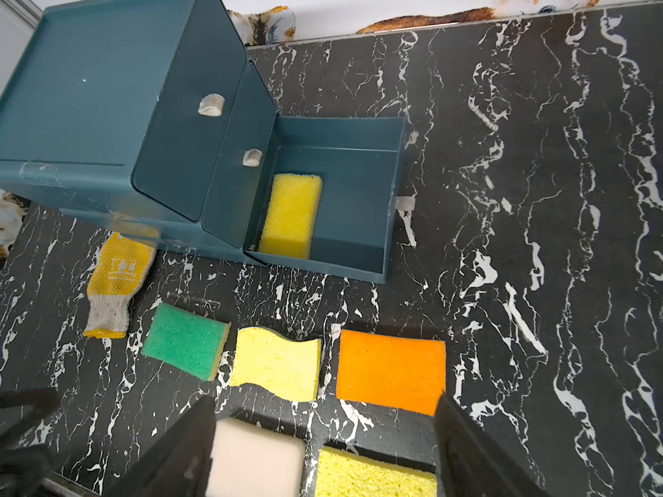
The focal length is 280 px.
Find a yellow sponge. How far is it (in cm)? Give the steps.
Pixel: (290, 216)
Endpoints: (283, 255), (298, 174)
Span in the image = √((298 − 283)² + (255 − 174)²) = 82 px
Actual span ≈ 11.1 cm
Distance = focal length × actual span ÷ span in the image = 280 × 11.1 ÷ 82 = 37.9 cm
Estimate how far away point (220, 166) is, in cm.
27.6
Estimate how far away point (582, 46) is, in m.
0.368
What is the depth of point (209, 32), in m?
0.244
